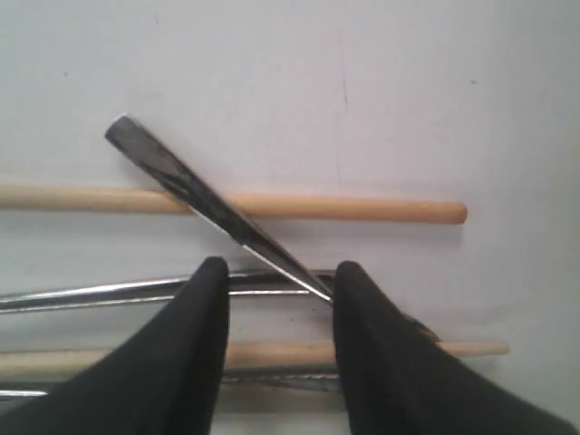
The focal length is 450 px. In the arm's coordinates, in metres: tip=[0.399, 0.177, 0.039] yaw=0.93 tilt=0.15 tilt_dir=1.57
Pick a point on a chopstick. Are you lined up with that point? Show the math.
Chopstick: at (57, 198)
Going straight down, the gripper lands at: (282, 280)
Gap right in the picture ~ -0.067 m
Gap up in the picture ~ 0.028 m
Picture right, in the arm's axes = (cos(yaw), sin(yaw)) = (cos(0.93), sin(0.93)) = (0.598, 0.802)
Picture up, in the arm's axes = (-sin(yaw), cos(yaw)) = (-0.802, 0.598)
Move = gap right * picture right + gap up * picture up = -0.067 * (0.598, 0.802) + 0.028 * (-0.802, 0.598) = (-0.063, -0.037) m
New position = tip + move = (0.399, 0.177) + (-0.063, -0.037) = (0.336, 0.140) m
Distance to move = sqrt((-0.063)**2 + (-0.037)**2) = 0.073 m
Lined up (within 0.02 m)? 0.073 >= 0.02, so no
